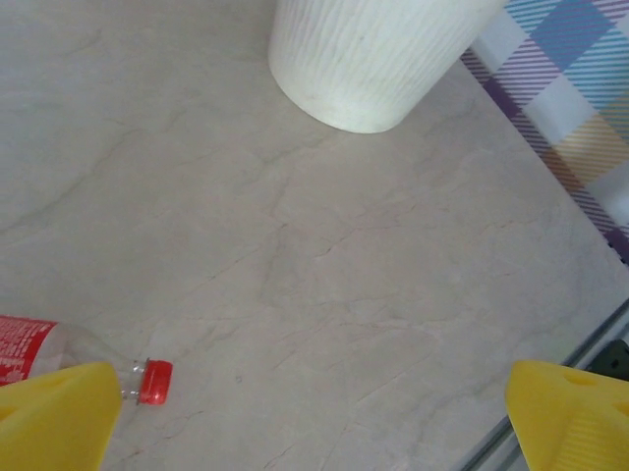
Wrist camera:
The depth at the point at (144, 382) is 10.4 inches.
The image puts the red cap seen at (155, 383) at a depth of 10.5 inches.
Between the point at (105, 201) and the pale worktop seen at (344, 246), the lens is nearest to the point at (105, 201).
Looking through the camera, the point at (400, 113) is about 19.6 inches away.
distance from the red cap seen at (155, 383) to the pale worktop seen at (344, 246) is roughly 9.1 inches
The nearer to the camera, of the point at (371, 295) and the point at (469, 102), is the point at (371, 295).
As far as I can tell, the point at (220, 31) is 20.2 inches from the camera.
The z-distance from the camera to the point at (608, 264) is 22.4 inches.
